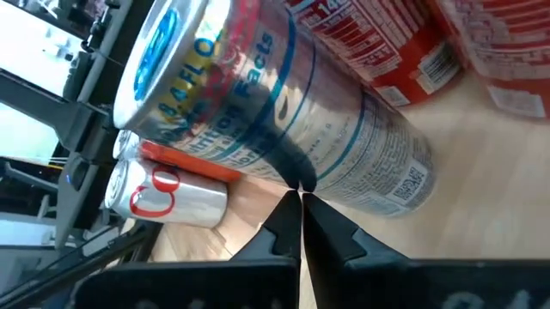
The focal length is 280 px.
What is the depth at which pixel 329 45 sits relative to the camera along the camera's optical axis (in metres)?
0.120

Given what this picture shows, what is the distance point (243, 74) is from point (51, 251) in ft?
10.859

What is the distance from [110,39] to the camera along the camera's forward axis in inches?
28.50

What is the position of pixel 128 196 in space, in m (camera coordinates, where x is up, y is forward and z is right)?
(-0.040, 0.271, -0.148)

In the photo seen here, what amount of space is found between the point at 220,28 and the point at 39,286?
0.512 meters

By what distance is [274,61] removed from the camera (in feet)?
0.256

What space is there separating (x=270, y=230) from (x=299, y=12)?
8.1 cm

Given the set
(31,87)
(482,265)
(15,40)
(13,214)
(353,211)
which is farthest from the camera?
(13,214)

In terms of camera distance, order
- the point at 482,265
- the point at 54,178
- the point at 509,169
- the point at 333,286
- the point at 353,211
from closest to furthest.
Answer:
the point at 482,265 → the point at 333,286 → the point at 509,169 → the point at 353,211 → the point at 54,178

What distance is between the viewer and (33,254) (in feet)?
7.921

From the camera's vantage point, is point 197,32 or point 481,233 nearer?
point 197,32

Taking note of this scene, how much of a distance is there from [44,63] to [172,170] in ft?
8.649

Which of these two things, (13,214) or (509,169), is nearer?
(509,169)

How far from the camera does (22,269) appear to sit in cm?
235.2

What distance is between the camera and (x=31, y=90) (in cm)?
38.8

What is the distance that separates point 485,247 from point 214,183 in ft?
0.894

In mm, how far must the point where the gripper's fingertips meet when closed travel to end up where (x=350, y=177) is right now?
20

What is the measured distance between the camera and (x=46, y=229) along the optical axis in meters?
2.547

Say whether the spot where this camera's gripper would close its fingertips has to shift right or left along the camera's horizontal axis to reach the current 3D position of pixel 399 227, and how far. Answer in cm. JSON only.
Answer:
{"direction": "right", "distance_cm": 5.3}

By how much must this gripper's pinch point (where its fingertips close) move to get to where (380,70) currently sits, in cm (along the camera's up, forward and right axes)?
(5.8, 2.3, 3.7)

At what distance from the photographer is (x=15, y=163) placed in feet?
7.363

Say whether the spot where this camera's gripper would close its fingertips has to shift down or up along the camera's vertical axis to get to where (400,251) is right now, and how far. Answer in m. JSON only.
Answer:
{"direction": "down", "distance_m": 0.032}

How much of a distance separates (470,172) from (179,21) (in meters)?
0.139

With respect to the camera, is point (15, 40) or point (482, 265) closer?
point (482, 265)

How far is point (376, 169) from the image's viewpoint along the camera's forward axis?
115 mm

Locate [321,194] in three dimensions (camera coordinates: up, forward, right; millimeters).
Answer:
(-17, 117, 17)

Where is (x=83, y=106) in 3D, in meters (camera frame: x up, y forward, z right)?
(0.064, 0.368, -0.262)
